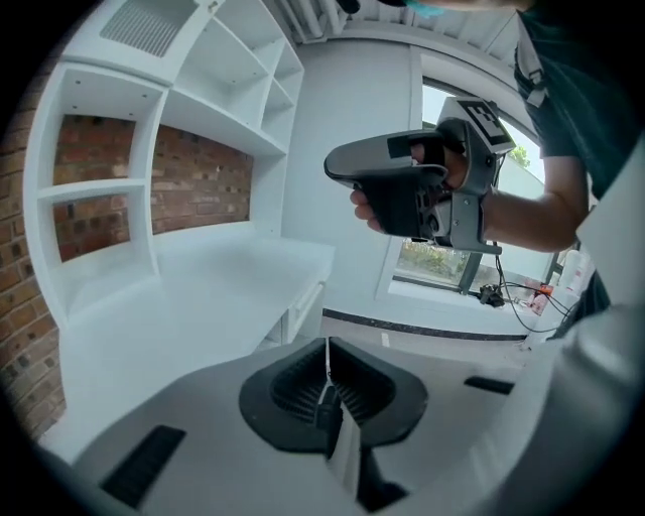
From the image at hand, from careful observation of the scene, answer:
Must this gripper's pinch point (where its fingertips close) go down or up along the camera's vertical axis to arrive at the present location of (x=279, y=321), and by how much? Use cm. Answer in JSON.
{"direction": "down", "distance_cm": 9.8}

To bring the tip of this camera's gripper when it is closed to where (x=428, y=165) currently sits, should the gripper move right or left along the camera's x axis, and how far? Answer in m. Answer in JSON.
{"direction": "right", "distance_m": 0.078}

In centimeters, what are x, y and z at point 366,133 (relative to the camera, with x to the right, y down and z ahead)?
(28.5, -88.7, 87.7)

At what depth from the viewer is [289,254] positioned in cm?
65.7

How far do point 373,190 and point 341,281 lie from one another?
115.7 centimetres

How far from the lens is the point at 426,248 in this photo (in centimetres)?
142.7

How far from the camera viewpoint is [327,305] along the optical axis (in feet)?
4.514

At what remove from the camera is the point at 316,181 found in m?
1.032

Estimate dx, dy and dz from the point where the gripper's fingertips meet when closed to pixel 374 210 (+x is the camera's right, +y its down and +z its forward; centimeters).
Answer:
(4.2, -10.4, 3.9)

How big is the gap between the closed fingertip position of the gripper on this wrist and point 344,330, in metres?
1.367

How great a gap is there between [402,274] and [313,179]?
128.6 centimetres

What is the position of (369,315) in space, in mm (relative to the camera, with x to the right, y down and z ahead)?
(406, 533, 1346)

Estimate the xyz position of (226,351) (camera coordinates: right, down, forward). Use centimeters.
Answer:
(-15.1, 14.0, 18.6)

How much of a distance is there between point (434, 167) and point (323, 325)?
1.418m

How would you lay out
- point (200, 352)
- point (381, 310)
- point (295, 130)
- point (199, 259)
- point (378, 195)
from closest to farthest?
point (378, 195)
point (200, 352)
point (199, 259)
point (295, 130)
point (381, 310)

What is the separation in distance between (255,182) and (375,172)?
972 mm

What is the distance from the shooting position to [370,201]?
5.69 inches

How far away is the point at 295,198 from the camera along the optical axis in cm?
109.0

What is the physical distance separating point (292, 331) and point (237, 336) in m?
0.200

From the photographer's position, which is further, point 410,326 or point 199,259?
point 410,326

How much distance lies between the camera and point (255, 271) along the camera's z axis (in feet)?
1.468

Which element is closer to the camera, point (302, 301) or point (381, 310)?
point (302, 301)

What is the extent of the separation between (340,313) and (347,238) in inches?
28.83

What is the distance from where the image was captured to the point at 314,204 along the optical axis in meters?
1.085

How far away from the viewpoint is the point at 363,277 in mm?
1221

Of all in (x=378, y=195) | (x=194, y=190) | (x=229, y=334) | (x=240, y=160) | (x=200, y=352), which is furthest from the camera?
(x=240, y=160)

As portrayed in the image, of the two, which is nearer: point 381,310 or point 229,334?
point 229,334
